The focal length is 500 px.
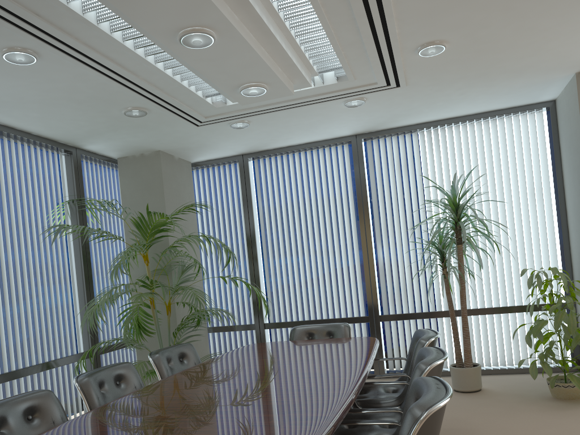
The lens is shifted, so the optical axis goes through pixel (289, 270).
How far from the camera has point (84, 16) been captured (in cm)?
294

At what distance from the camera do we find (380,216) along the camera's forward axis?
629 centimetres

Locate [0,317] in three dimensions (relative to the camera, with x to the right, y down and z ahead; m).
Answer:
(-2.62, 0.42, 4.52)

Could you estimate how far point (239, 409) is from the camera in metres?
2.54

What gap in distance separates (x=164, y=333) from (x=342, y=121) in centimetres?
326

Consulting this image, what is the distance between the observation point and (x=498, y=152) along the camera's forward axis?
19.1 ft

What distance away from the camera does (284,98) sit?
4669mm

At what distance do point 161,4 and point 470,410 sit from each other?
4043mm

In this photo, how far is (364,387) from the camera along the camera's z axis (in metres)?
4.13

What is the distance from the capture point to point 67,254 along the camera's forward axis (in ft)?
18.0

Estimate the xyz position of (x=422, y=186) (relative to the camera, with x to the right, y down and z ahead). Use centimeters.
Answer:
(161, -102, 607)

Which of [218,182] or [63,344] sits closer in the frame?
[63,344]

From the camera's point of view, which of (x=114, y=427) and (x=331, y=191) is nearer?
(x=114, y=427)

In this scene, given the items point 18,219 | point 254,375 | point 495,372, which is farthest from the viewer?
point 495,372

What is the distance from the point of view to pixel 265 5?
9.92ft

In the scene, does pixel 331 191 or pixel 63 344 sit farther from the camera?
pixel 331 191

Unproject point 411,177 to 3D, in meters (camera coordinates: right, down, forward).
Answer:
(1.49, -1.14, 6.13)

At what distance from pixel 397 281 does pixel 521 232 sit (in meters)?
1.52

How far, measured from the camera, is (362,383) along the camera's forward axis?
9.63 ft

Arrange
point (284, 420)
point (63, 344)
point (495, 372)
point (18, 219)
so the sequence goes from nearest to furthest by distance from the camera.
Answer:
point (284, 420) < point (18, 219) < point (63, 344) < point (495, 372)

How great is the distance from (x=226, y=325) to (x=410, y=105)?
3617 millimetres

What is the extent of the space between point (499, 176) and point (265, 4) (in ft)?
12.7

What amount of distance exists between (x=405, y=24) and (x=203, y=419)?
9.48 feet
